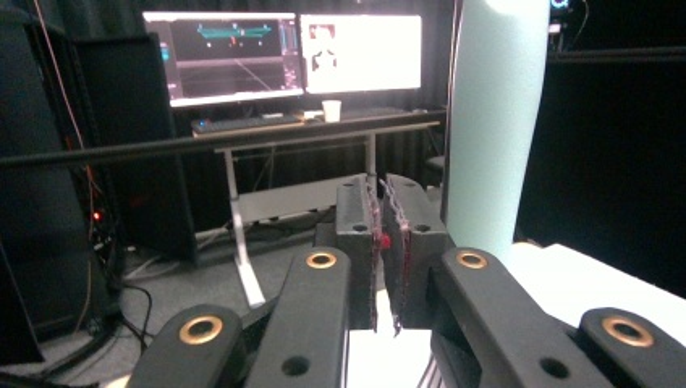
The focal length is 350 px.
Q: What depth would a depth sensor at the camera report for point (x=615, y=278)? Use a full sentence.
A: The depth of point (x=615, y=278) is 58 cm.
Q: Pick the nearer of point (x=185, y=41) and point (x=377, y=105). Use a full sentence.
A: Out of point (x=185, y=41) and point (x=377, y=105), closest to the camera is point (x=185, y=41).
Q: closer to camera: point (x=631, y=141) or point (x=233, y=244)? Use a full sentence.
A: In the depth comparison of point (x=631, y=141) and point (x=233, y=244), the closer one is point (x=631, y=141).
Q: need distance point (x=233, y=244) to point (x=185, y=41)
Use a full sentence.
A: Point (x=185, y=41) lies at a distance from point (x=233, y=244) of about 111 cm.
Q: Point (x=20, y=39) and point (x=120, y=259): which one is nearer to the camera? Use a full sentence.
A: Between point (x=20, y=39) and point (x=120, y=259), the one closer to the camera is point (x=20, y=39).
